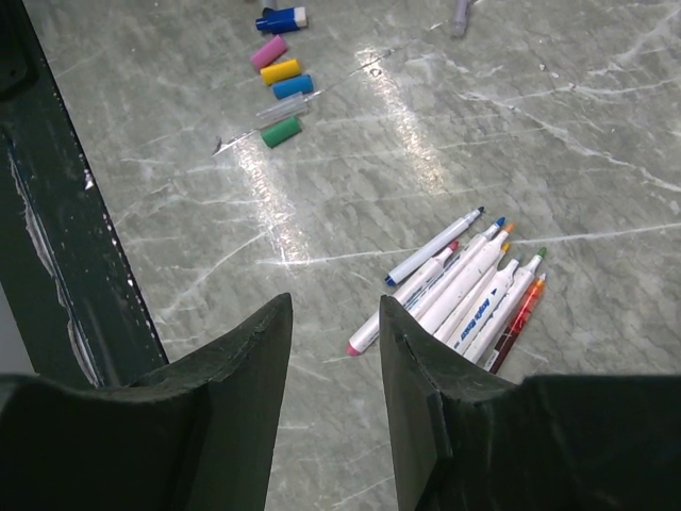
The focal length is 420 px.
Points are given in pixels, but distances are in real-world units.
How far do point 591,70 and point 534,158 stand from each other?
73 mm

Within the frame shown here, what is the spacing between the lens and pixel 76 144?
0.369m

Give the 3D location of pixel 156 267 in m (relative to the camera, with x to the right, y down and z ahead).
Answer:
(-0.160, 0.012, 0.348)

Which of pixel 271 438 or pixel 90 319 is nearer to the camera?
pixel 271 438

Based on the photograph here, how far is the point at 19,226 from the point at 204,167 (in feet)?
0.600

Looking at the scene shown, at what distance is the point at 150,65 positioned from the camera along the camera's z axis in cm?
36.0

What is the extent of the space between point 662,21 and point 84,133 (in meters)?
0.462

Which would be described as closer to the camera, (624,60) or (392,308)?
(392,308)

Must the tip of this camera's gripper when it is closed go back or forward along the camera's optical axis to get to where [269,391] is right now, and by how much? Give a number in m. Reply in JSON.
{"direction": "back", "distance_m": 0.034}

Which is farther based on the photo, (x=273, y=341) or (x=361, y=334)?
(x=361, y=334)

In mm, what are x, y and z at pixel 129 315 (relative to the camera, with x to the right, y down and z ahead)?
(-184, 52, 348)

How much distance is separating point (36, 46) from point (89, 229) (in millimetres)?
184

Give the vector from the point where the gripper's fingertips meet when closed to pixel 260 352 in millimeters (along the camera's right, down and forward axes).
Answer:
(-16, 6, -47)

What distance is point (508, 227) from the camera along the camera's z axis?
0.974 feet

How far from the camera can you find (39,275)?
0.363 metres

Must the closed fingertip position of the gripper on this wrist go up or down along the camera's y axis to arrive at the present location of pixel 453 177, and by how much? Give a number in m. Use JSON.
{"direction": "up", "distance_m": 0.074}

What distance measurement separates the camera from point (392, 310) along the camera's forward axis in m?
0.127

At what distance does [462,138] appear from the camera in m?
0.307

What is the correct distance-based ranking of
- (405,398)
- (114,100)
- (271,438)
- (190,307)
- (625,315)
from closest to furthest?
(405,398) → (271,438) → (625,315) → (190,307) → (114,100)

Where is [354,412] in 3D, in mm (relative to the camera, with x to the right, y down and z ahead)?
(5, 118, 310)

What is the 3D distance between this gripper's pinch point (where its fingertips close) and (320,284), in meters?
0.172

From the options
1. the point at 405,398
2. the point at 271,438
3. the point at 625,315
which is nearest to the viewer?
the point at 405,398

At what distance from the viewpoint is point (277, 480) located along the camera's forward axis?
0.318 metres

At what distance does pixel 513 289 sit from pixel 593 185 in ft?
0.302

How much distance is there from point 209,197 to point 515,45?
0.861 feet

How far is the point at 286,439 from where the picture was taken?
1.046ft

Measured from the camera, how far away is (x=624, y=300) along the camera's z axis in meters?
0.281
